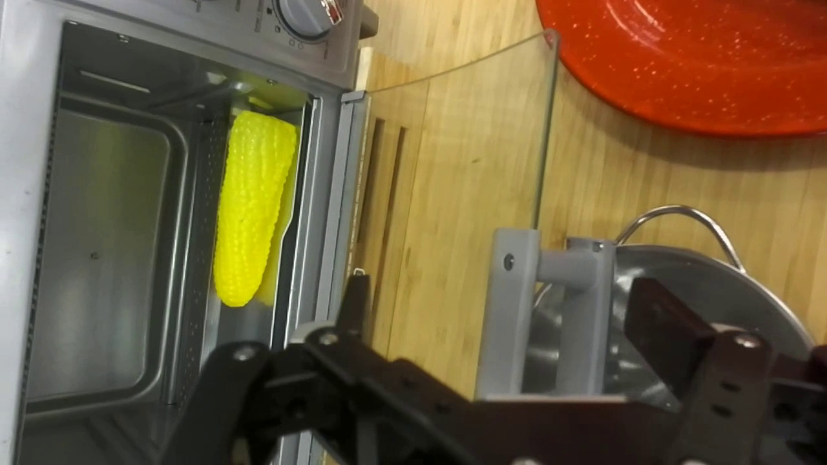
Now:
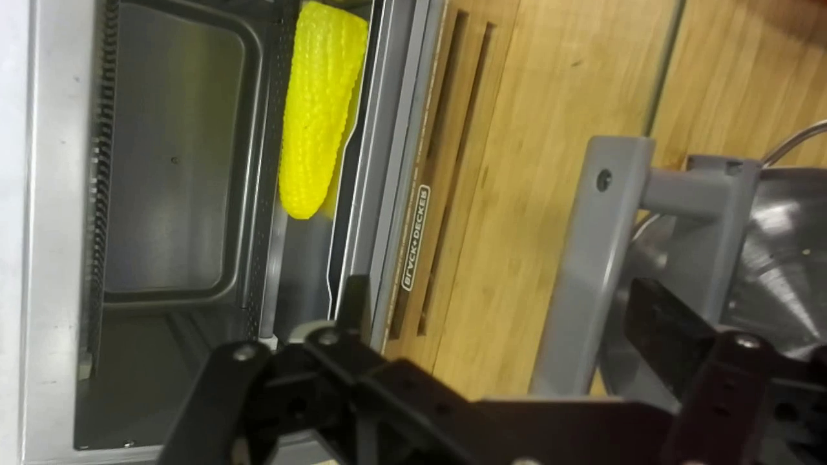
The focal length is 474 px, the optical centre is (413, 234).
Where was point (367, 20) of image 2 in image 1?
[296, 126]
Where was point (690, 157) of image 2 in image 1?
[568, 239]
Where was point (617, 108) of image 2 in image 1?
[512, 196]
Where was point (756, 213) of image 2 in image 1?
[618, 278]
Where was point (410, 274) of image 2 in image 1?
hidden
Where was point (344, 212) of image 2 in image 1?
[283, 297]
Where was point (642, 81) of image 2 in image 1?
[528, 175]
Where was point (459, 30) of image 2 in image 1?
[378, 134]
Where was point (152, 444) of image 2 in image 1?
out of view
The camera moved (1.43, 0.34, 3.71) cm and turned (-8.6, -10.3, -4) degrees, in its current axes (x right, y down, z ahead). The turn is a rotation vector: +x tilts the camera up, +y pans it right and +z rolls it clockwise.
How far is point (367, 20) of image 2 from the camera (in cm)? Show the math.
Same point in image 1: (296, 126)
Lens distortion: small
Without the rotation = (296, 126) rotated by (8.6, 10.3, 4) degrees = (391, 47)
Parallax in y = 47 - 20 = 27 px
Pixels from centre = 47 - 234 = -187 px
Depth = (focal length · move down - pixels from centre · move ahead) / parallax = (474 · 0.34 - (-187) · 3.71) / 27 = (161.16 - (-693.77)) / 27 = 854.93 / 27 = 31.7 cm
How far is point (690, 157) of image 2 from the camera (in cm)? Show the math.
Same point in image 1: (568, 239)
Lens distortion: small
Without the rotation = (568, 239) rotated by (8.6, 10.3, 4) degrees = (673, 180)
Parallax in y = 180 - 157 = 23 px
Pixels from centre = 180 - 234 = -54 px
Depth = (focal length · move down - pixels from centre · move ahead) / parallax = (474 · 0.34 - (-54) · 3.71) / 23 = (161.16 - (-200.34)) / 23 = 361.5 / 23 = 15.7 cm
